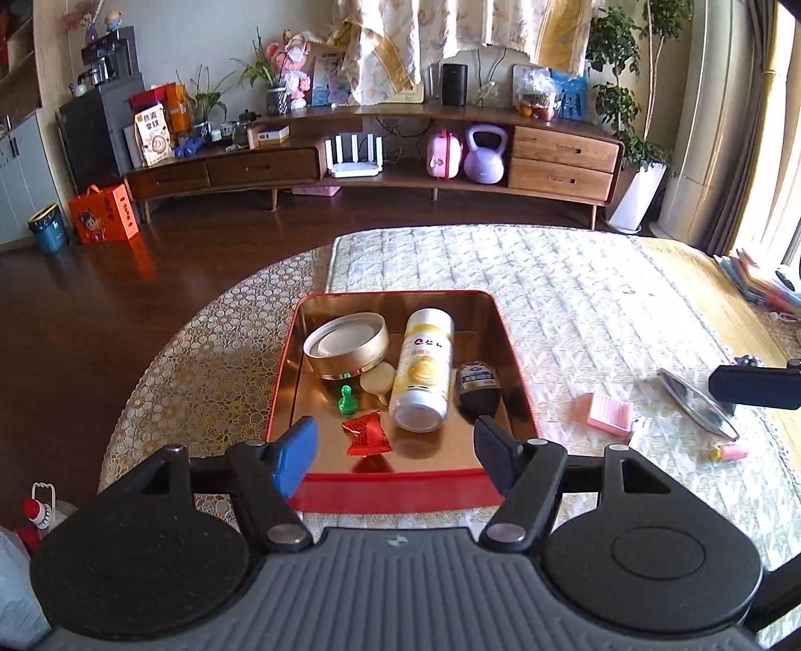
**Suppose a caption reads 'the dark small bottle @ [479, 391] appears on the right side of the pink comb-like block @ [609, 411]'. Is the caption correct?**
No

**If the dark small bottle @ [479, 391] slid into the gold lidded jar, which way would the gold lidded jar get knocked from the camera's view, left or right?**
Left

**For the pink comb-like block @ [609, 411] to have a smaller x coordinate than the white-and-yellow bottle @ [423, 371], which way must the x-axis increase across the image: left or right?**
Left

